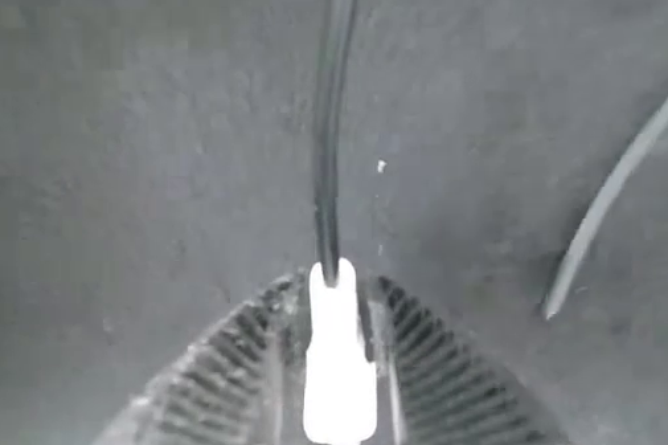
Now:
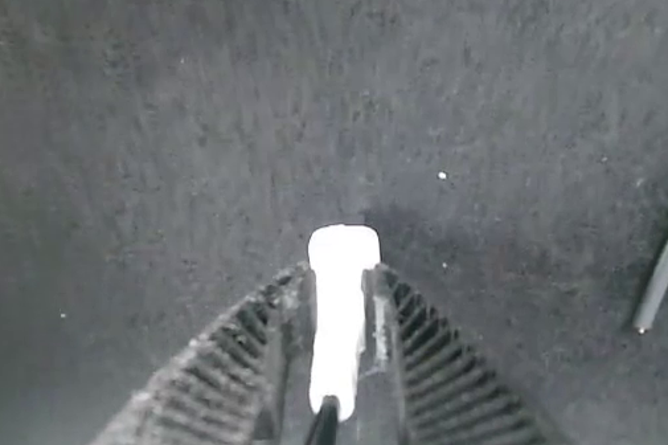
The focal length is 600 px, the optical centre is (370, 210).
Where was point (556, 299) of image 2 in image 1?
[477, 284]
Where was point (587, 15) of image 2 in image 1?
[512, 31]
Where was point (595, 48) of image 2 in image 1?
[518, 60]
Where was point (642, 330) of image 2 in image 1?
[550, 315]
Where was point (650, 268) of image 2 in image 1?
[558, 260]
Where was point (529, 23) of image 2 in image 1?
[462, 34]
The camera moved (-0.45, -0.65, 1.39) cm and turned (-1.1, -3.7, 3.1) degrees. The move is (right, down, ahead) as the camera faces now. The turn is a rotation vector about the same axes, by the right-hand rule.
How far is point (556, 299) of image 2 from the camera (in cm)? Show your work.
Match in image 1: (477, 284)
Lens distortion: small
Corrected for the turn = (477, 284) rotated by (1.1, 3.7, -3.1) degrees = (521, 266)
Disparity in x = 521 - 556 = -35 px
Pixels from centre = 521 - 370 = 151 px
Depth = (focal length * move right - pixels from centre * move ahead) / disparity = (600 * (-0.45) - 151 * 1.39) / (-35) = (-270 - 209.89) / (-35) = -479.89 / (-35) = 13.7 cm
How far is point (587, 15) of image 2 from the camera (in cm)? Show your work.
Match in image 1: (512, 31)
Lens distortion: small
Corrected for the turn = (512, 31) rotated by (1.1, 3.7, -3.1) degrees = (544, 7)
Disparity in x = 544 - 587 = -43 px
Pixels from centre = 544 - 370 = 174 px
Depth = (focal length * move right - pixels from centre * move ahead) / disparity = (600 * (-0.45) - 174 * 1.39) / (-43) = (-270 - 241.86) / (-43) = -511.86 / (-43) = 11.9 cm
